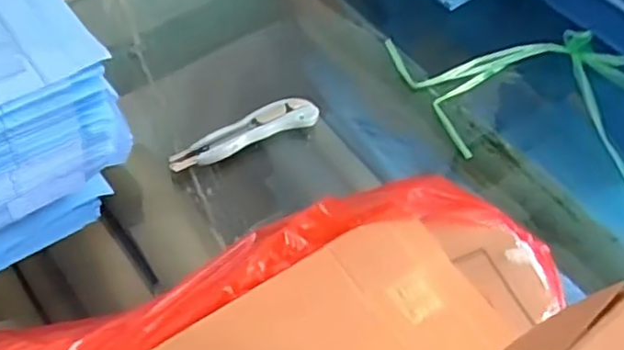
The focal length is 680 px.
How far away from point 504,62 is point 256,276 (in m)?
0.45

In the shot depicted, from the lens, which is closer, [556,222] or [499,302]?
[499,302]

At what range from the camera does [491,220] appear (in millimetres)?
567

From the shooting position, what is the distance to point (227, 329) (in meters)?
0.48

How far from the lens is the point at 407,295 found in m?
0.52

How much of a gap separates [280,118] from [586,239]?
0.33 metres

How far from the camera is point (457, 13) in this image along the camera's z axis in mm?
967

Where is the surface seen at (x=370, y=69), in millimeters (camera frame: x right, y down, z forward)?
(68, -125, 831)

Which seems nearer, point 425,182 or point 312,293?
point 312,293

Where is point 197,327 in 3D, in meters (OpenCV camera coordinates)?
(-0.082, 0.109, 0.475)

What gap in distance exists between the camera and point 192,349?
46.6 centimetres

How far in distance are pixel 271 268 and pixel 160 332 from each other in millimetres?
96

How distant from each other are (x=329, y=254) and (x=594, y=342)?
271 mm

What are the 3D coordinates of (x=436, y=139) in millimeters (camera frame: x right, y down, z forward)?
(137, -40, 794)

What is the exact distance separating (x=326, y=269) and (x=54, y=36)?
0.28 meters

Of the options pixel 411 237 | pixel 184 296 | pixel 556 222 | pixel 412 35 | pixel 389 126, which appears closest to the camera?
pixel 184 296

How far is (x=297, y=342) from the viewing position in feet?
1.57

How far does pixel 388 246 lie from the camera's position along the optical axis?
0.53 meters

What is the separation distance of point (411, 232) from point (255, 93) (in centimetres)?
69.8

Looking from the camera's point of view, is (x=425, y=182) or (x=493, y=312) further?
(x=425, y=182)

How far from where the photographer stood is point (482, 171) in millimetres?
760

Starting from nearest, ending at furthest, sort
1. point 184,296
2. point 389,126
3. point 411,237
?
point 184,296 < point 411,237 < point 389,126

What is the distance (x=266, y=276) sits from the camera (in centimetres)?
50.9
